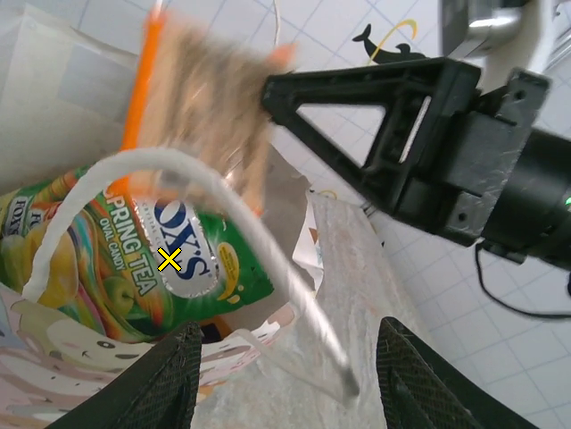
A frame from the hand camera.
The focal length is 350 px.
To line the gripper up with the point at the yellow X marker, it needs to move 2.9 in left.
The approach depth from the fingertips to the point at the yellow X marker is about 4.5 in.
